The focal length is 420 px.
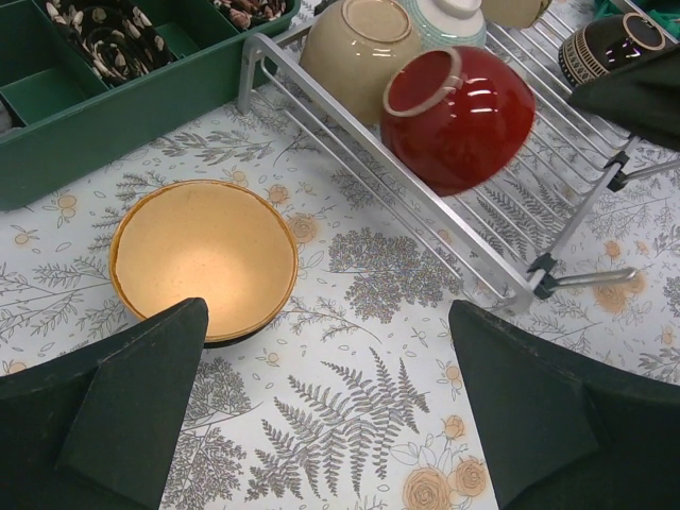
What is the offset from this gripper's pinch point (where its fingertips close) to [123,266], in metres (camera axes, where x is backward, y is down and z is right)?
(-0.092, -0.014, -0.120)

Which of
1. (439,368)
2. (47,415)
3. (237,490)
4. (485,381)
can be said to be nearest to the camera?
(47,415)

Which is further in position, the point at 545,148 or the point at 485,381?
the point at 545,148

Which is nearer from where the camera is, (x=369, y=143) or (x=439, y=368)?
(x=369, y=143)

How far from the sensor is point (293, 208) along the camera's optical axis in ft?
1.24

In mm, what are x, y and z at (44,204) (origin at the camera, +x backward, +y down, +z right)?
(-325, -43, -227)

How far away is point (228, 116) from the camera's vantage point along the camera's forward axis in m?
0.40

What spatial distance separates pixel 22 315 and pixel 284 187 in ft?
0.74

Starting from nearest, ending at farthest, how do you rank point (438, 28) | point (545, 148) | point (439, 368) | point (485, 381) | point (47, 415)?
1. point (47, 415)
2. point (485, 381)
3. point (439, 368)
4. point (438, 28)
5. point (545, 148)

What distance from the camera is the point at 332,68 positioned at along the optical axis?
1.119 feet

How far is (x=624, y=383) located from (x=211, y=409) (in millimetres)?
281

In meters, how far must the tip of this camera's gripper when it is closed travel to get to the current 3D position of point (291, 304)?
0.20

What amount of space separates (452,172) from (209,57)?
0.20m

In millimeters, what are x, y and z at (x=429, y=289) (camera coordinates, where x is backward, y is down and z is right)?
(-383, 28, 90)

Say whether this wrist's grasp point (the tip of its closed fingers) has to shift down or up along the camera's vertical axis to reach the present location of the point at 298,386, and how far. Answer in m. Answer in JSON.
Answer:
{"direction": "down", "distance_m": 0.081}

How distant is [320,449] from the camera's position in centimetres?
31.1

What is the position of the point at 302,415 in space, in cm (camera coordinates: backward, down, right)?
(-31.7, 12.0, -2.2)

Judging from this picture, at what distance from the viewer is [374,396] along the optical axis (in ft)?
1.10

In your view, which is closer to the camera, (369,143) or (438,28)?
(369,143)

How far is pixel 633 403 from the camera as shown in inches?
2.38

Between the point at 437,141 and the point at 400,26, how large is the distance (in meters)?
0.13

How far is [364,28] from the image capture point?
0.33 metres

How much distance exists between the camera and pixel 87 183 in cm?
34.0

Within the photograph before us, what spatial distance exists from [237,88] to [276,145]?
0.06 m

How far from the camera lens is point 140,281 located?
9.65 inches

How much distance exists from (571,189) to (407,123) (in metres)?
0.29

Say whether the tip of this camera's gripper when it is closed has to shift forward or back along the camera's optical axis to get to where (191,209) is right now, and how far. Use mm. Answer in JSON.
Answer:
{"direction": "forward", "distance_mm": 134}
